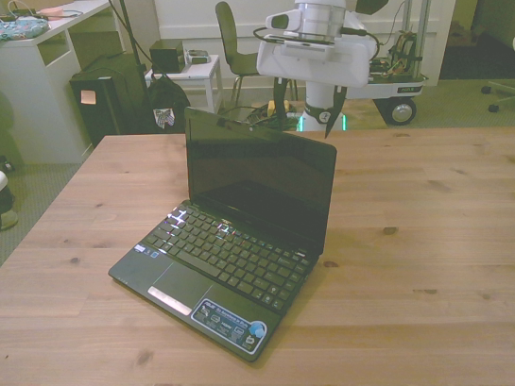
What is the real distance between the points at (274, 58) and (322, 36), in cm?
9.4
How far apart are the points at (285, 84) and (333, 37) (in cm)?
11.4
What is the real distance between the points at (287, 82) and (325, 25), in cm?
12.4
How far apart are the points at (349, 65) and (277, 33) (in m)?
0.133
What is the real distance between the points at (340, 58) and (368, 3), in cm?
13.1
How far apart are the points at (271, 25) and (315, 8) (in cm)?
8.0
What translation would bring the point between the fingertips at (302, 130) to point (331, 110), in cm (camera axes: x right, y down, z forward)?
4.6, -3.2, -3.9
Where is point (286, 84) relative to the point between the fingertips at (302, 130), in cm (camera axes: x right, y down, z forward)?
-3.1, -8.2, -2.2
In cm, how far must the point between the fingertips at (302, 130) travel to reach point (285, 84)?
9.1
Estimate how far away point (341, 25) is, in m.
0.605
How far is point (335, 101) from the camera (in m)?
0.643
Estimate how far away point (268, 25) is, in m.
0.625
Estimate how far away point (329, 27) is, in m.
0.591
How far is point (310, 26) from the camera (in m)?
0.592
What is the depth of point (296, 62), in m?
0.641
